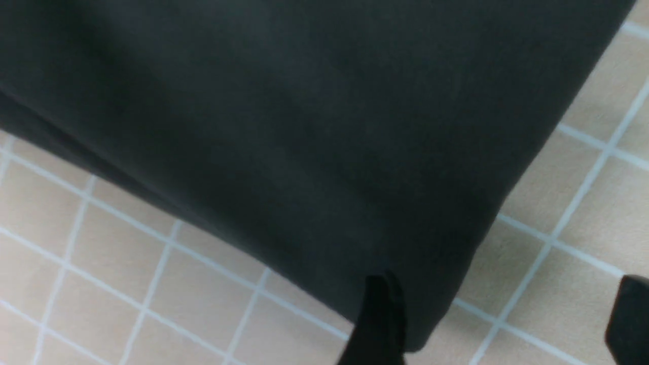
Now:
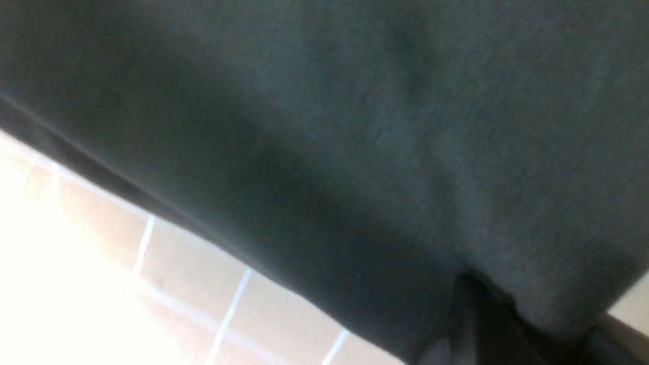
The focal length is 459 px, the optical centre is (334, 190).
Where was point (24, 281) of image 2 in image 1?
out of view
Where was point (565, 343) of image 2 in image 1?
on the gripper
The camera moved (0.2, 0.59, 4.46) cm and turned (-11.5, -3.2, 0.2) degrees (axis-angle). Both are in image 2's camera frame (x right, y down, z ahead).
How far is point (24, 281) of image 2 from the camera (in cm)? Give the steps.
Match in image 1: out of view, so can't triangulate
Depth by eye ≈ 23.5 cm
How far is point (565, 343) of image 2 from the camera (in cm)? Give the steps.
Match in image 1: it moves with the camera, so can't triangulate
Depth by eye ≈ 8.9 cm
